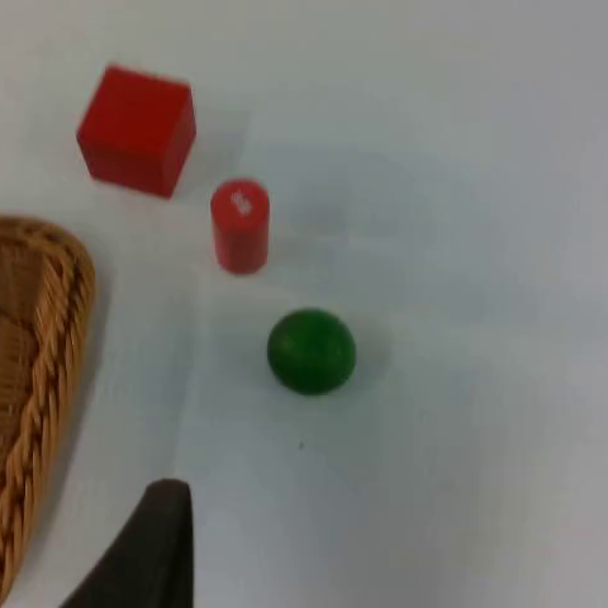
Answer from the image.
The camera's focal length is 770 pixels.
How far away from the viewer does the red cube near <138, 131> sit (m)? roughly 0.406 m
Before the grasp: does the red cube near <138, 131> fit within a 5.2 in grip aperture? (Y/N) Y
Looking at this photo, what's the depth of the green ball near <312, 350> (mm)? roughly 368 mm
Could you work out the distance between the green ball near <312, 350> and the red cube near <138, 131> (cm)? roughly 14.8 cm
